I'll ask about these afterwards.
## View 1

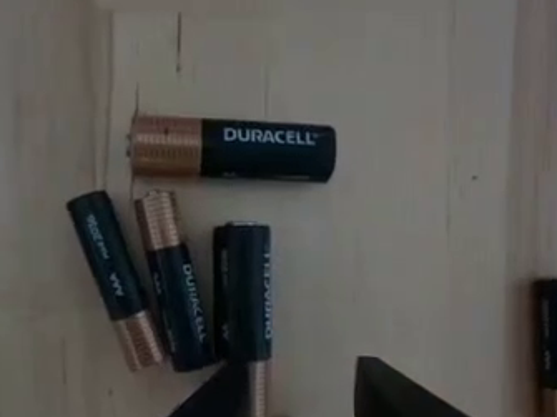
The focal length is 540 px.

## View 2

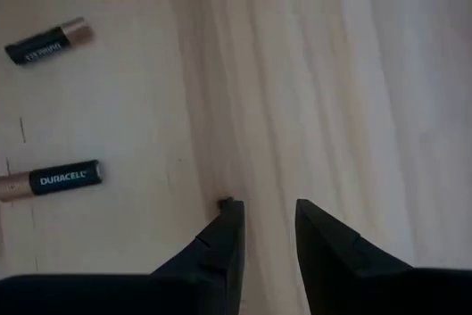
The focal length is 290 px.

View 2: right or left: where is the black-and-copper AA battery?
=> left
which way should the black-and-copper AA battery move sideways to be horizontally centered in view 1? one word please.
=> left
